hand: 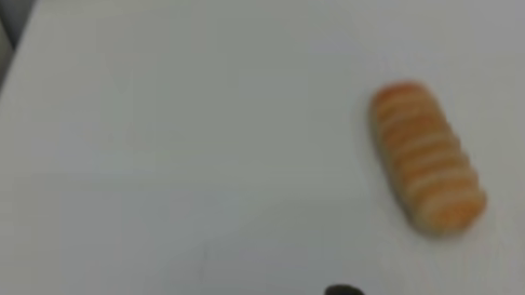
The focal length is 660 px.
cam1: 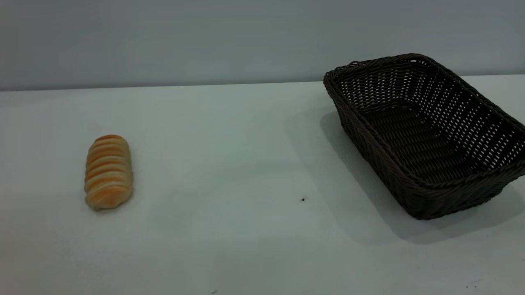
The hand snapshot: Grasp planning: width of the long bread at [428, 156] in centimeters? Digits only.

6.5

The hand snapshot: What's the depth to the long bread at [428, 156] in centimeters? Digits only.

53.3

